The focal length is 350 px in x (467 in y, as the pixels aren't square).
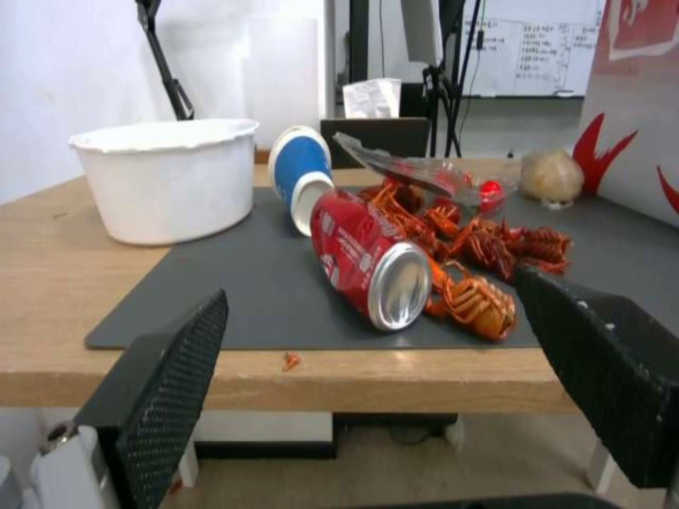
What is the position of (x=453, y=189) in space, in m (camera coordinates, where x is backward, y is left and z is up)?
(-0.407, -0.137, 0.062)

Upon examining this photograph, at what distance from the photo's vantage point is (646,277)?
0.332 meters

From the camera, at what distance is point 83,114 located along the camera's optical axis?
82.3 centimetres

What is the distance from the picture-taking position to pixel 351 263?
0.287m

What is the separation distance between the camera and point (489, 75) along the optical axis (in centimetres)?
250.4

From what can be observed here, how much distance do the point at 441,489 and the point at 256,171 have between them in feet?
2.997

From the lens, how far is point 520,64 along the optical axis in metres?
2.480

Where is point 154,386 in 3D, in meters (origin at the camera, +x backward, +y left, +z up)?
(-0.075, 0.040, -0.021)

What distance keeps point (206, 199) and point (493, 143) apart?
2914 millimetres

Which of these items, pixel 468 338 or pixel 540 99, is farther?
pixel 540 99

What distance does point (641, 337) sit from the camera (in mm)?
74

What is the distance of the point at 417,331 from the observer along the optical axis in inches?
10.44

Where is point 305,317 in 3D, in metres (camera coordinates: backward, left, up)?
(-0.285, 0.027, -0.037)

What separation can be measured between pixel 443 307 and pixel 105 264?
0.356m

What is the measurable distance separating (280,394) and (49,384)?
0.544ft

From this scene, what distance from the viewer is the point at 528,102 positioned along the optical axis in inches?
107.37

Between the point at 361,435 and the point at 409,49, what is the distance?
4.249ft

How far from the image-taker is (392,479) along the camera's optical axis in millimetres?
1101

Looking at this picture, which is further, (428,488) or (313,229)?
(428,488)

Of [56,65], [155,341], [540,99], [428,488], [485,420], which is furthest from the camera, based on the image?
[540,99]

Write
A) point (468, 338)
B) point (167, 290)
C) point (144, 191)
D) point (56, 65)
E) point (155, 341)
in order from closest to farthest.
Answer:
point (155, 341) → point (468, 338) → point (167, 290) → point (144, 191) → point (56, 65)

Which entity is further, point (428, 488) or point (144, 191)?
point (428, 488)

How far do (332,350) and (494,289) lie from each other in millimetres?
124
